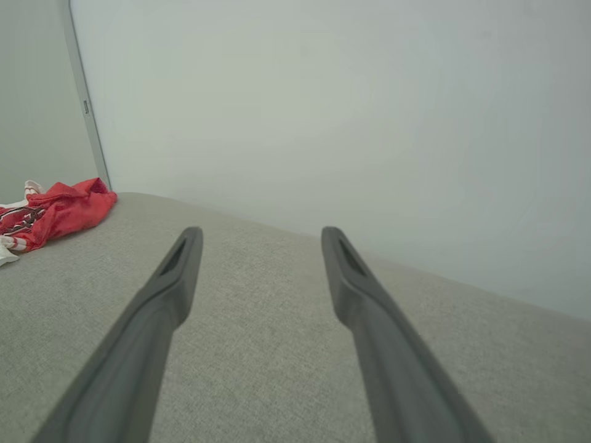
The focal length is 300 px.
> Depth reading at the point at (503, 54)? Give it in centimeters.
about 40.5 centimeters
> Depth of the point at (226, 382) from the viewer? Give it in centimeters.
about 21.1 centimeters
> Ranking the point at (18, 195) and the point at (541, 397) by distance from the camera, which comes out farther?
the point at (18, 195)
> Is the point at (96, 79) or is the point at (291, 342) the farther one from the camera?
the point at (96, 79)
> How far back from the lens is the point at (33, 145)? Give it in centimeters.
about 73.1 centimeters
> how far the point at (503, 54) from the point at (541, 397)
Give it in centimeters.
about 39.9 centimeters
